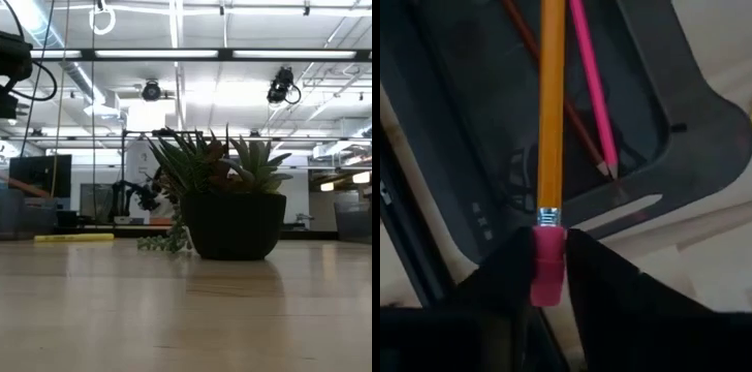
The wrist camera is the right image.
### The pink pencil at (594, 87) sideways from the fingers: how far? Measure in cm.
right 3.4 centimeters

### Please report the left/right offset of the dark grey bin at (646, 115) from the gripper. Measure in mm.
right 67 millimeters

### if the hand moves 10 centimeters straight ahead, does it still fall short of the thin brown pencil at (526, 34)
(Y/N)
Y

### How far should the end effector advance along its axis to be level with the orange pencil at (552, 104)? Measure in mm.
approx. 9 millimeters

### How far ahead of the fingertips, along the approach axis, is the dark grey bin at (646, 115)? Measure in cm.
approx. 11.7 centimeters

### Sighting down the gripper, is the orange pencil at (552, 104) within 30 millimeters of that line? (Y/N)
N

